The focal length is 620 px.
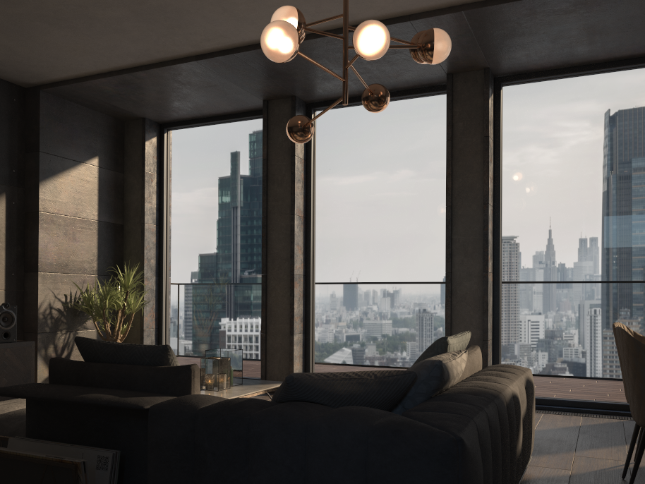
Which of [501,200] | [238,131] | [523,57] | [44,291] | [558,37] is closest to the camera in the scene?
[558,37]

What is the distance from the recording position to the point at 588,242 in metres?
5.45

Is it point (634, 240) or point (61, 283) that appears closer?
point (634, 240)

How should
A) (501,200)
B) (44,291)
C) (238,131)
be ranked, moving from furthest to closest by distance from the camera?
(238,131)
(44,291)
(501,200)

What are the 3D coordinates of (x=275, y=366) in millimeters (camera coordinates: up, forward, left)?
(-1275, 6299, 481)

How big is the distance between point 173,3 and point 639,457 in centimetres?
412

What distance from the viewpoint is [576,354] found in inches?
212

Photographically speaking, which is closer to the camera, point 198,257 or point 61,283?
point 61,283

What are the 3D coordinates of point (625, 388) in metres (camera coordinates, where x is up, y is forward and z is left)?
(-0.80, 3.36, -1.66)

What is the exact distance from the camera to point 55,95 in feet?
21.2

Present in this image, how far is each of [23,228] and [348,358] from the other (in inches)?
138

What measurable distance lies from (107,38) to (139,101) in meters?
1.46

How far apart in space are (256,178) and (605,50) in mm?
3553

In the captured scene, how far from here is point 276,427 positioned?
6.38 feet

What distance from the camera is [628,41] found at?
510cm

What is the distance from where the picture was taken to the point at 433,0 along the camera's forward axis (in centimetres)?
454

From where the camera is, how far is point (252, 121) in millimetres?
6975

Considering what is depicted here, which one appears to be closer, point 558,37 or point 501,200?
point 558,37

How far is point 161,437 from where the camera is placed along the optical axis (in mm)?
2110

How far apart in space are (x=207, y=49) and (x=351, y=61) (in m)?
2.30

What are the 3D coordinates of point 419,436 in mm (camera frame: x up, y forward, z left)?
(-560, 1759, -280)

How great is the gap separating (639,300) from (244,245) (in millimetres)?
3914

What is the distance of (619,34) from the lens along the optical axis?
4.97m
